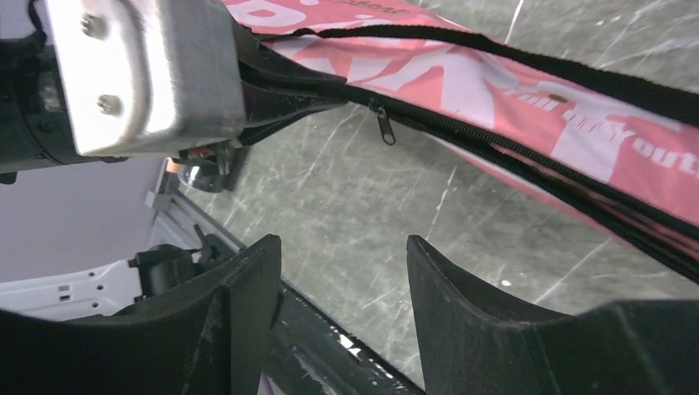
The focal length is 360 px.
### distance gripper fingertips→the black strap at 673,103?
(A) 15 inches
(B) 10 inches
(B)

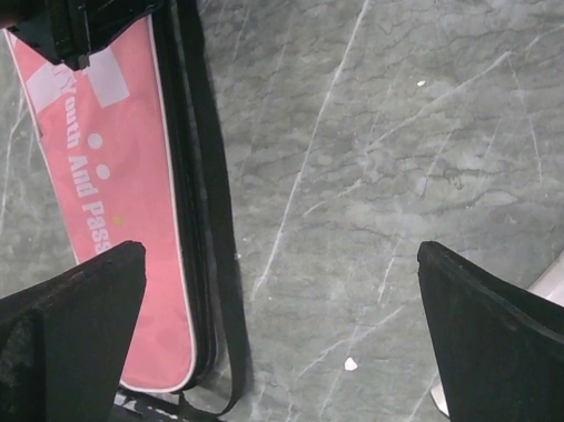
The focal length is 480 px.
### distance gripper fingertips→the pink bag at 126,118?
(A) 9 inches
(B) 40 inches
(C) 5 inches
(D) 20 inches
(A)

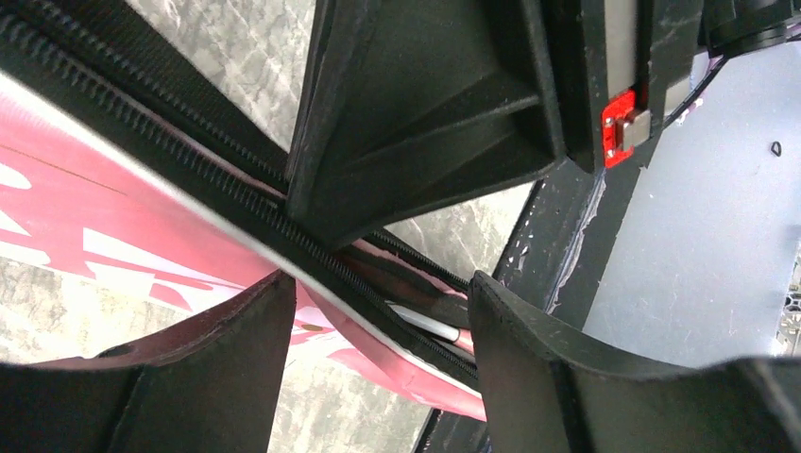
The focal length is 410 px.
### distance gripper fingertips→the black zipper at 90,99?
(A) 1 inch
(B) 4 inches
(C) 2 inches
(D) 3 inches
(B)

